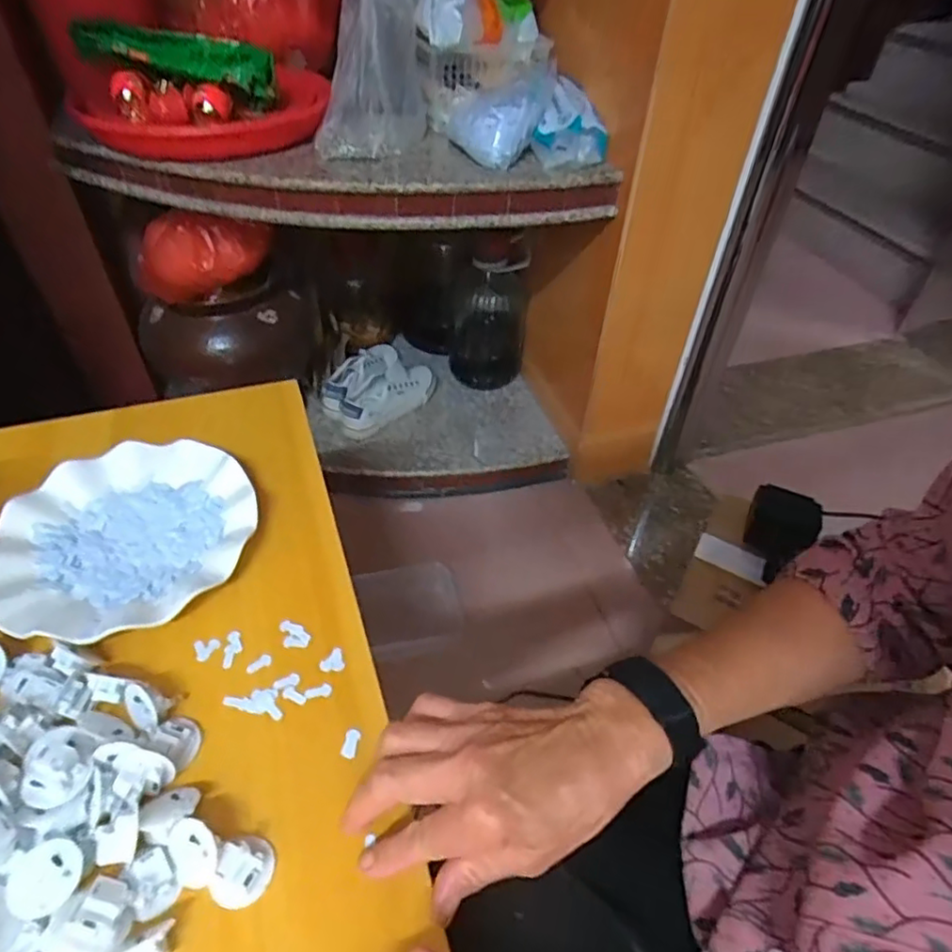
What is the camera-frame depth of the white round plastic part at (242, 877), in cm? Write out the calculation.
Opposite edges: (240, 836), (240, 909)
Physical size parallel to the image plane: about 3.8 cm
Size in the image = 909 - 836 = 73 px
Focal length: about 620 px
Depth = focal length * physical size / size in the image = 620 * 3.8 / 73 = 32.3 cm
